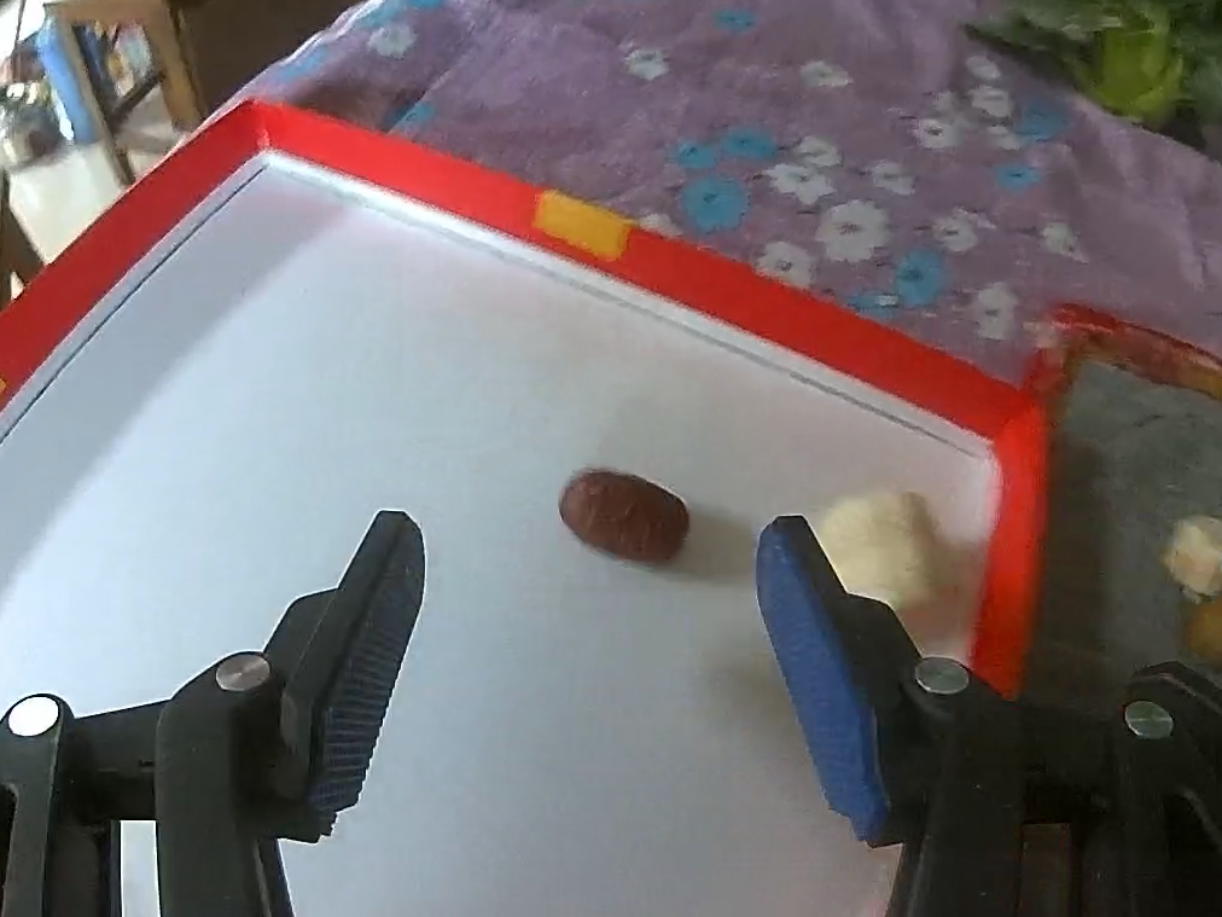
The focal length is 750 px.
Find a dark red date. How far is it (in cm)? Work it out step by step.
Position in the image: (624, 516)
Opposite edges: (562, 493), (685, 539)
Size in the image = sqrt((685 - 562)^2 + (539 - 493)^2) = 131 px
Actual size ≈ 3.0 cm
Depth = focal length * actual size / size in the image = 750 * 3.0 / 131 = 17.2 cm
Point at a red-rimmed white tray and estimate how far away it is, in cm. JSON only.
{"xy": [405, 178], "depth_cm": 21.7}
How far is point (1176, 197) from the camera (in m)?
0.268
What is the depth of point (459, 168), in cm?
20.5
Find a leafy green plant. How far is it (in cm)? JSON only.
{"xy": [1141, 33], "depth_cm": 27.4}
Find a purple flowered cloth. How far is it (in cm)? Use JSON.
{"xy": [779, 99], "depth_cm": 28.6}
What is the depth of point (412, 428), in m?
0.180
